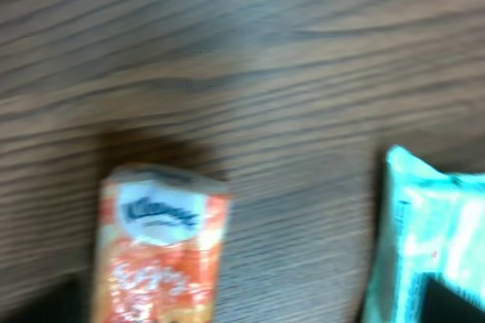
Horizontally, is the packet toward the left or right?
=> right
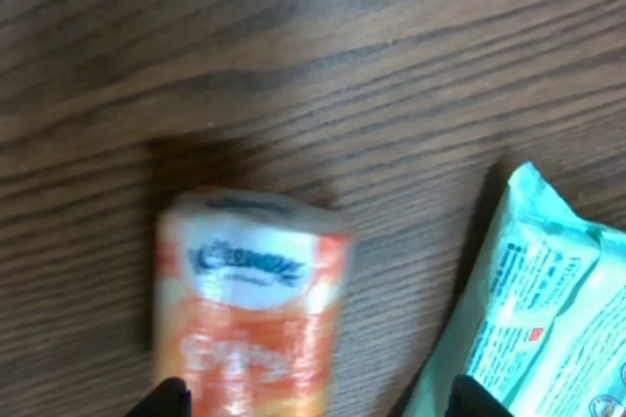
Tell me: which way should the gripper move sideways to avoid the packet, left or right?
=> left
